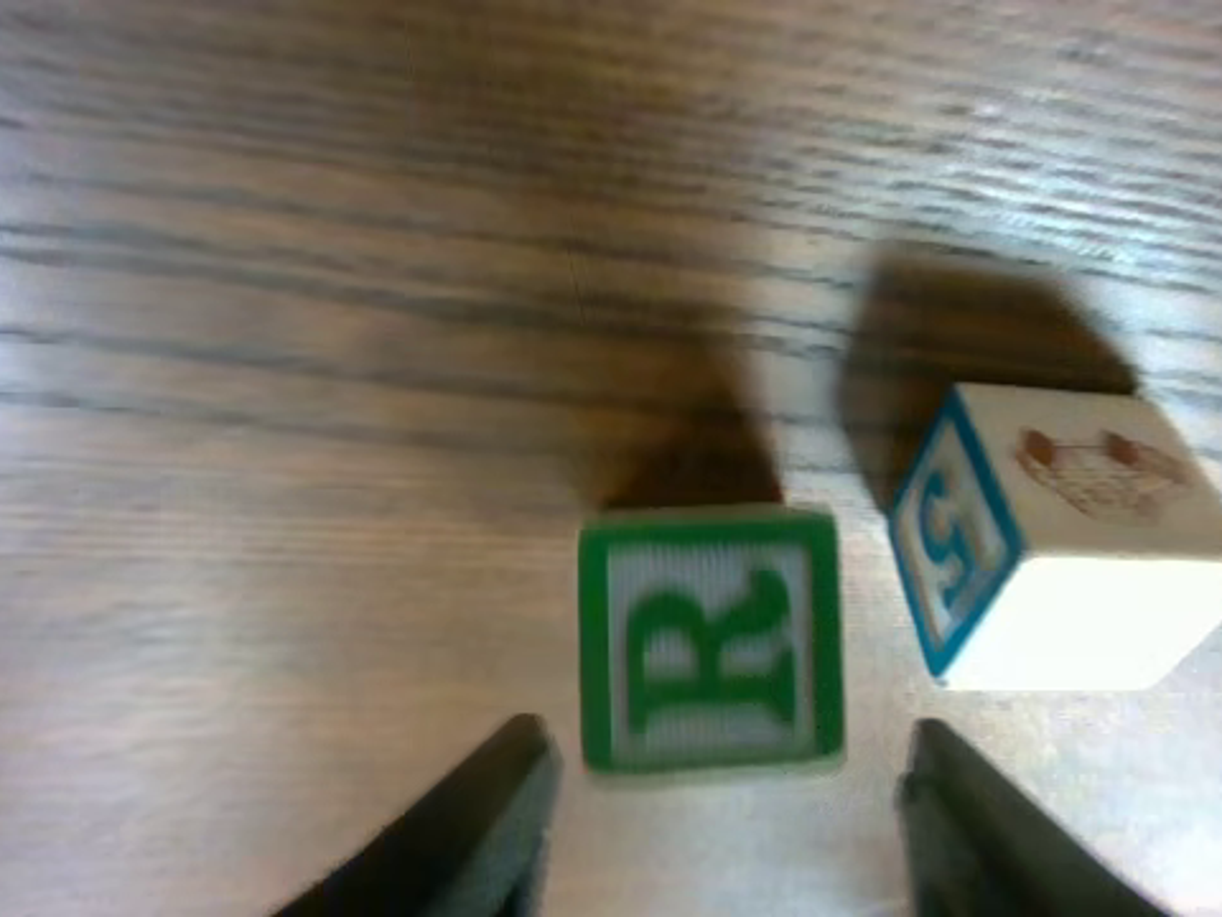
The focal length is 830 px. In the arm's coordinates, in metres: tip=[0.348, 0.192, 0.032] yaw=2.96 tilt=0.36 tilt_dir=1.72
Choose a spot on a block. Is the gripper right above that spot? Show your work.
Block: at (1073, 551)
Where the gripper would land: (721, 757)
Gap right in the picture ≈ 0.039 m
Gap up in the picture ≈ 0.022 m
Picture right, in the arm's axes = (cos(yaw), sin(yaw)) = (cos(2.96), sin(2.96)) = (-0.984, 0.181)
Picture up, in the arm's axes = (-sin(yaw), cos(yaw)) = (-0.181, -0.984)
Move = gap right × picture right + gap up × picture up = 0.039 × (-0.984, 0.181) + 0.022 × (-0.181, -0.984) = (-0.042, -0.015) m
Goal = tip + move = (0.348, 0.192) + (-0.042, -0.015) = (0.306, 0.177) m
Distance to move = √((-0.042)² + (-0.015)²) = 0.045 m
Lined up (within 0.02 m)? 0.045 ≥ 0.02, so no
